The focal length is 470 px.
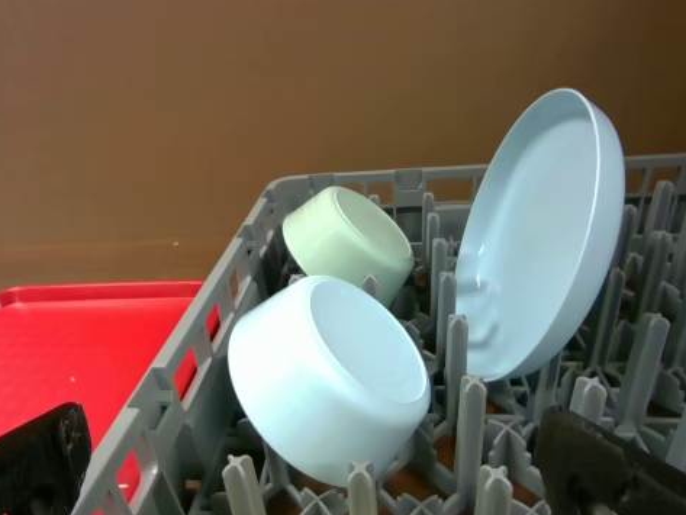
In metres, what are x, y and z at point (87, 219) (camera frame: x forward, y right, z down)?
(0.643, -0.362, -0.054)

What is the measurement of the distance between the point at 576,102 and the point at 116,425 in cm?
29.2

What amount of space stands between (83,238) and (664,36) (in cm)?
76.1

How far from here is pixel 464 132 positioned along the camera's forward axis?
573mm

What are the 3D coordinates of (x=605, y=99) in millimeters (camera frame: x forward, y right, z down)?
(551, 298, -180)

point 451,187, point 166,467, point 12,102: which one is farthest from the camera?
point 12,102

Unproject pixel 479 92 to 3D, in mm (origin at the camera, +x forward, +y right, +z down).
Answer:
(552, 157, -191)

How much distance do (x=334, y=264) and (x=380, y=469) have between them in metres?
0.156

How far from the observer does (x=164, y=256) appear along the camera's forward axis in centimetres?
59.5

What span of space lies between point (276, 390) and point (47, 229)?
1.963ft

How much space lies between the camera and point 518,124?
0.343 metres

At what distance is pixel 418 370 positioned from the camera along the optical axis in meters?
0.268

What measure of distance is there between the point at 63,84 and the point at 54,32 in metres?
0.060

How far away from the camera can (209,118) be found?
1.889ft

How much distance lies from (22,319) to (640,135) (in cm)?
72.3

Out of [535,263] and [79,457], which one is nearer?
[79,457]

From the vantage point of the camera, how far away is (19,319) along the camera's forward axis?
475mm

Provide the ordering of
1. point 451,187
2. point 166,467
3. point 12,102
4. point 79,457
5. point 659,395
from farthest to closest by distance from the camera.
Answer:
point 12,102 → point 451,187 → point 659,395 → point 166,467 → point 79,457

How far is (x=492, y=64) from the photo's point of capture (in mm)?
538

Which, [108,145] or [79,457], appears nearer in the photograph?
[79,457]

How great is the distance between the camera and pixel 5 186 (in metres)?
0.626

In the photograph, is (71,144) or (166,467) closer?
(166,467)

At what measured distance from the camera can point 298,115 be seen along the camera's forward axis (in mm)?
571
